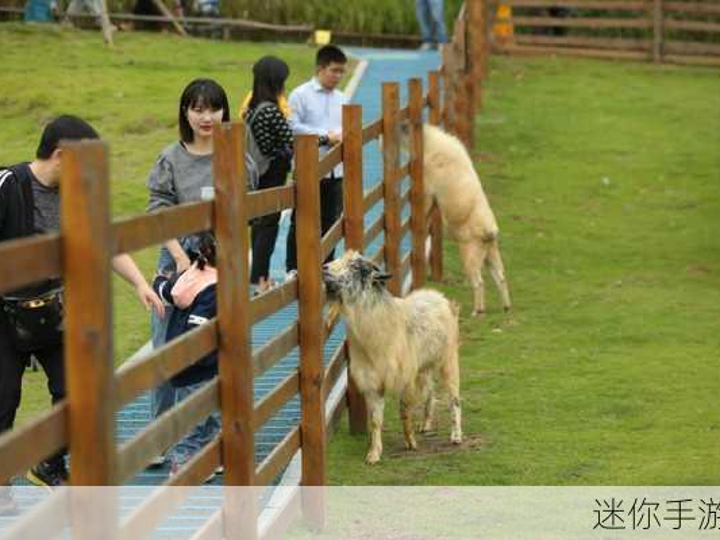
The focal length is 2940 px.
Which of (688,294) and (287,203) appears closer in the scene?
(287,203)

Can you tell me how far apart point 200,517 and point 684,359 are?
26.2 ft

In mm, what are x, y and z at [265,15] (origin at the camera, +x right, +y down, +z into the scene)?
(-1697, -4571, 52748)

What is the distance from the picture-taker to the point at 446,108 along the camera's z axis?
29.9m

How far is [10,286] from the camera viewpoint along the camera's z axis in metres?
6.15

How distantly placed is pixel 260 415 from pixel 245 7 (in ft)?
138

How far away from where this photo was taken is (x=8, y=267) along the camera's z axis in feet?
20.1

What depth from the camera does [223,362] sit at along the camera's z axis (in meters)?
9.59

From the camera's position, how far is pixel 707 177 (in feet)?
119

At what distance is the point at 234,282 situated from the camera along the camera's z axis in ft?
31.1

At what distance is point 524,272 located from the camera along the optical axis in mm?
27611

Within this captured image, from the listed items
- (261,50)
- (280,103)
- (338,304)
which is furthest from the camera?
(261,50)

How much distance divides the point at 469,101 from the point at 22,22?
12781 mm

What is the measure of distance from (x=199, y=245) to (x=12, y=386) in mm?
1642

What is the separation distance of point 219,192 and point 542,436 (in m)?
5.99

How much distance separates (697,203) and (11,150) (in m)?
7.95

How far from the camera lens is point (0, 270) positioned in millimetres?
6077

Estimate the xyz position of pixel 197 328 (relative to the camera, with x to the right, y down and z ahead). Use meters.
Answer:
(-0.50, 0.18, 9.01)

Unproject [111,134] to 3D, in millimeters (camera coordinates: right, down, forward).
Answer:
(-2886, -1576, 34122)

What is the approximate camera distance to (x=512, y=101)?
44.1 meters

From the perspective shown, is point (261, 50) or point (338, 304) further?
point (261, 50)

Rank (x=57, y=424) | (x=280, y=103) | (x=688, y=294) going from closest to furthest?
(x=57, y=424) < (x=280, y=103) < (x=688, y=294)
